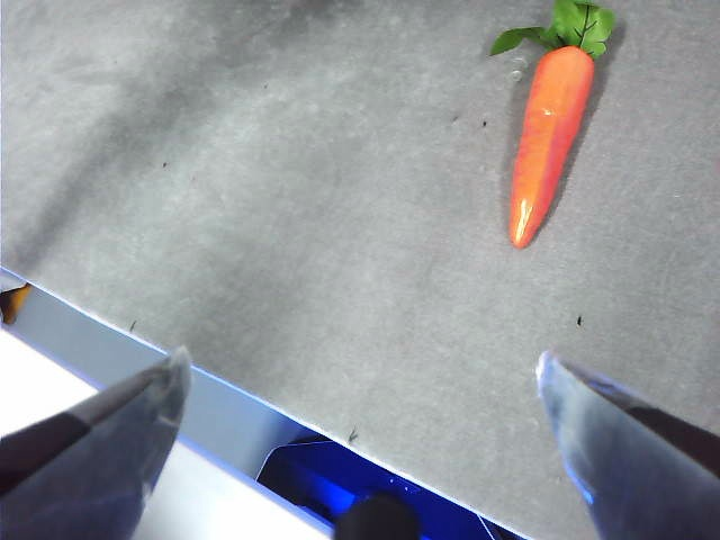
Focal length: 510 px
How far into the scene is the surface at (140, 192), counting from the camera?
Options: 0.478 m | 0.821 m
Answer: 0.478 m
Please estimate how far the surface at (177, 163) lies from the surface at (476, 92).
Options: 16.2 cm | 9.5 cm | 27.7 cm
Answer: 27.7 cm
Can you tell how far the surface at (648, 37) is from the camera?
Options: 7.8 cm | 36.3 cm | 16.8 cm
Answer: 36.3 cm
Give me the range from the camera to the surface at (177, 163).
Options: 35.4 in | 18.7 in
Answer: 18.7 in
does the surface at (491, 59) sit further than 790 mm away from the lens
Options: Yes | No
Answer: No
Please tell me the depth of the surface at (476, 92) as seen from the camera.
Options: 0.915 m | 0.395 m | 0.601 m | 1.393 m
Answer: 0.395 m
